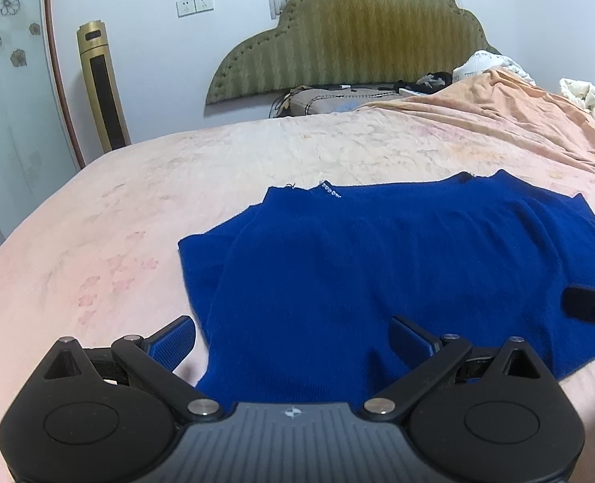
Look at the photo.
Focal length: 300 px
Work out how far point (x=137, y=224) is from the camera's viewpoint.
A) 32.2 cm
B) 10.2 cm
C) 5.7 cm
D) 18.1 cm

A) 32.2 cm

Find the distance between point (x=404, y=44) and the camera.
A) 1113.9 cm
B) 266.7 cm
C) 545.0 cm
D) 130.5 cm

D) 130.5 cm

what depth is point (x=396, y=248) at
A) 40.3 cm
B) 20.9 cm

B) 20.9 cm

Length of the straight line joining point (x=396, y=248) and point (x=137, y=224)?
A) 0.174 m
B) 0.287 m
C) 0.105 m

B) 0.287 m

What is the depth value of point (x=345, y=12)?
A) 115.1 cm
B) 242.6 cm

A) 115.1 cm

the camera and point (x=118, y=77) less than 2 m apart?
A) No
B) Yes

B) Yes

